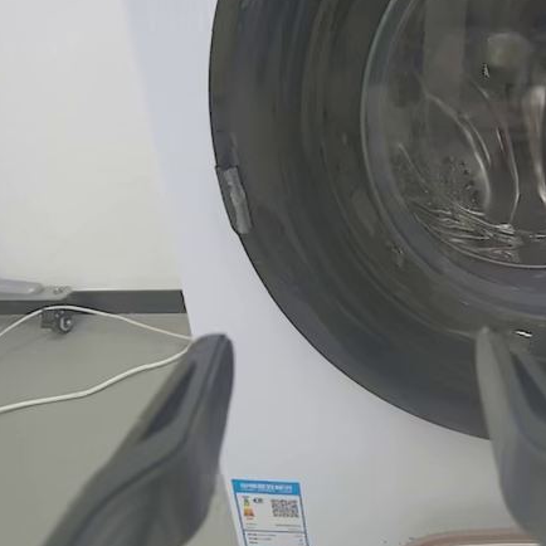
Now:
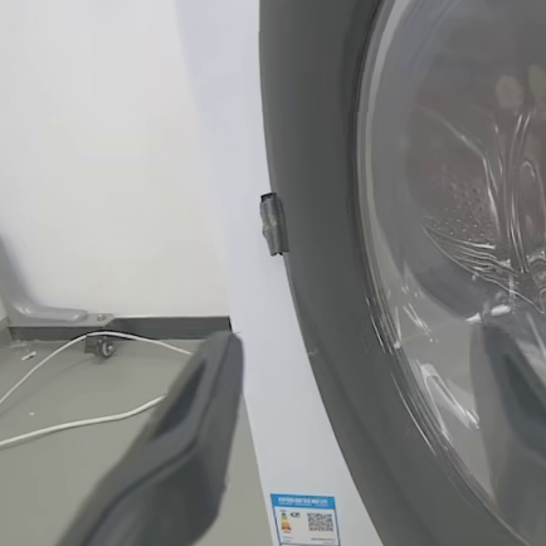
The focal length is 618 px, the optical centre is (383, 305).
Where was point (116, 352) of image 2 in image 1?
[74, 327]
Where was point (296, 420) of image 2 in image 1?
[257, 404]
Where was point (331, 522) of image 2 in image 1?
[296, 508]
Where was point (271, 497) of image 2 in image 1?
[232, 483]
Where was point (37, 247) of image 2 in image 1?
out of view
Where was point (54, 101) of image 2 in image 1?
[2, 59]
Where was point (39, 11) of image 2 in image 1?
out of view
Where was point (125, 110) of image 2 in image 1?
[78, 70]
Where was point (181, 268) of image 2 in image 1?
[142, 239]
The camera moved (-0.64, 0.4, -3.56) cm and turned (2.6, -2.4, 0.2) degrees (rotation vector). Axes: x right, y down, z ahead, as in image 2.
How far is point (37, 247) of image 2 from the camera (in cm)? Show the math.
Same point in image 1: out of view, so can't triangulate
Depth ≈ 120.8 cm
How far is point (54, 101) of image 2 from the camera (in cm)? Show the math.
Same point in image 1: (2, 59)
Lens distortion: too large to triangulate
Depth ≈ 107.1 cm
